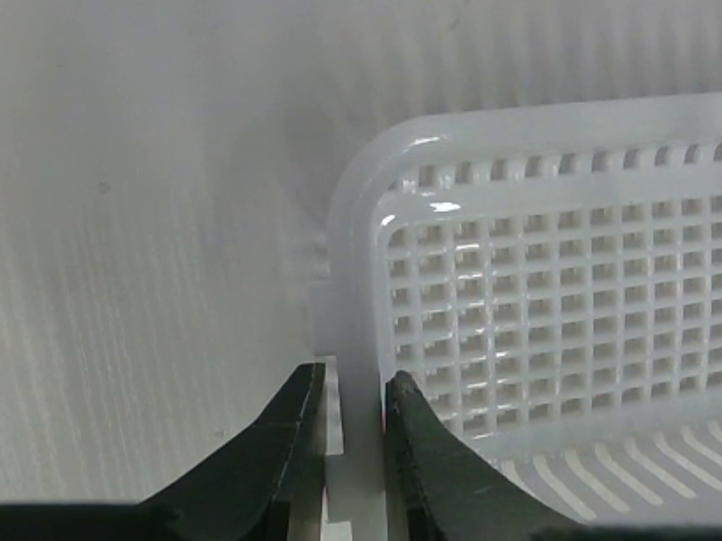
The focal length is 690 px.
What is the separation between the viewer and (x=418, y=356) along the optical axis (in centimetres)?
17.5

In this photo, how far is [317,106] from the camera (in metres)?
0.164

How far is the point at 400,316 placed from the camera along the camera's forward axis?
17.2 cm

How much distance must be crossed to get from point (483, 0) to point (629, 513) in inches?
5.34

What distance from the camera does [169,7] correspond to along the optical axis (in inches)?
6.04

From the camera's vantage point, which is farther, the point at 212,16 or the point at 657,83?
the point at 657,83

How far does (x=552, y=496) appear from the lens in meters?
0.181

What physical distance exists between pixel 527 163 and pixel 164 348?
0.100m

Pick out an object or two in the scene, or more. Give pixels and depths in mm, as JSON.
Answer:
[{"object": "white tray", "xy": [620, 302], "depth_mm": 187}]

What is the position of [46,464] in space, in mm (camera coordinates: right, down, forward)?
(-74, 46, 158)

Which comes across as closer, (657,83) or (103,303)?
(103,303)

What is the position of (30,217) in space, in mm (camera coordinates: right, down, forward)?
(-73, -12, 151)

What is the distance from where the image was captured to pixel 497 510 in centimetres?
7.6

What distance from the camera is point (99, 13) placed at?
0.150 m

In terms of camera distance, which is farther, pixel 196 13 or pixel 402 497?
pixel 196 13

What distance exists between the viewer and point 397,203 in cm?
16.7

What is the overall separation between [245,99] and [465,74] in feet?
0.180

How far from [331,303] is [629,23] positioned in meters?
0.107
